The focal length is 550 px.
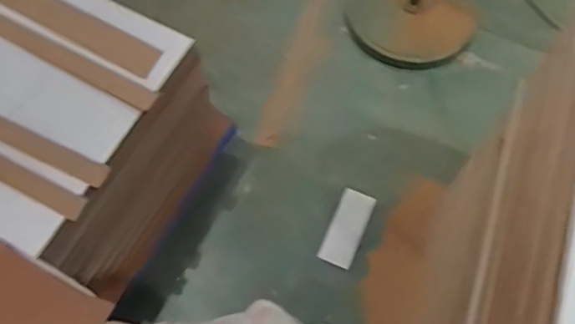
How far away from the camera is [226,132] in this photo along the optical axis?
1434mm

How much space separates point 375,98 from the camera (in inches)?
66.17

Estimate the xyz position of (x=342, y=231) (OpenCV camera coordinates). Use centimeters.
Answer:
(14.5, 18.5, 145.0)

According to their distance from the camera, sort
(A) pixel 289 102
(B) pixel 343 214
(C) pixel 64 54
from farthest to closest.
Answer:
1. (A) pixel 289 102
2. (B) pixel 343 214
3. (C) pixel 64 54

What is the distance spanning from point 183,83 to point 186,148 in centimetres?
17.2

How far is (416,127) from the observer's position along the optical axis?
1.602 m

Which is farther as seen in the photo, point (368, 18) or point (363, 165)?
point (368, 18)

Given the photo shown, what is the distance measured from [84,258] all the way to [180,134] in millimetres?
338

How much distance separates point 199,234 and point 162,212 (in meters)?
0.174

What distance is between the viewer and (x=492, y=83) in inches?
63.72

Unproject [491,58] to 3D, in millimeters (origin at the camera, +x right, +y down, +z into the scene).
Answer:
(622, -317, 1669)

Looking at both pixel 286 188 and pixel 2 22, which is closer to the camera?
pixel 2 22

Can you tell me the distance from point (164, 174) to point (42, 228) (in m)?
0.330

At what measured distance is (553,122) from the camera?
2.163ft

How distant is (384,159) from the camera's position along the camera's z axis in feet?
5.128

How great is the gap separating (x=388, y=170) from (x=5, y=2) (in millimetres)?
1046

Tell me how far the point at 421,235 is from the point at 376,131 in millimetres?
439

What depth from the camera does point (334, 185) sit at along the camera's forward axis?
5.009 ft

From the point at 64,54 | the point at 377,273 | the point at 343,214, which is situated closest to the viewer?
the point at 64,54

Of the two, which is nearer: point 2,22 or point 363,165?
point 2,22

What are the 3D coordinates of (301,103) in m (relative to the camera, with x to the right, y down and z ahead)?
(0.042, -0.177, 1.671)

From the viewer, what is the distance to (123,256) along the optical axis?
1205 millimetres

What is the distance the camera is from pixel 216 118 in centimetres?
135.0
